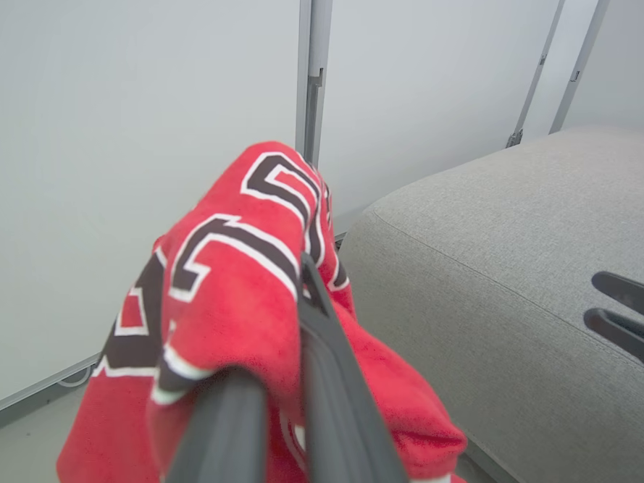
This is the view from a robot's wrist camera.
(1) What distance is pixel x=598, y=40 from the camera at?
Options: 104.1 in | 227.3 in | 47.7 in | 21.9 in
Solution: 47.7 in
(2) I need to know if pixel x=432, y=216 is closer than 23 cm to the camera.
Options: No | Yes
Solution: No
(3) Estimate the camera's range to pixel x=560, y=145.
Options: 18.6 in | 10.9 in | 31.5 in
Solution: 31.5 in
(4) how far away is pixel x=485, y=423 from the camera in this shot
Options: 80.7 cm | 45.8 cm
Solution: 45.8 cm
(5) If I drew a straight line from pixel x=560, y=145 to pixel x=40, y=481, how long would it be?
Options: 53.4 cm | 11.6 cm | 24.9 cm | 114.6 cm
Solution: 114.6 cm
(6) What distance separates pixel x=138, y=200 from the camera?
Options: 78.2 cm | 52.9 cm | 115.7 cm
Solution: 52.9 cm
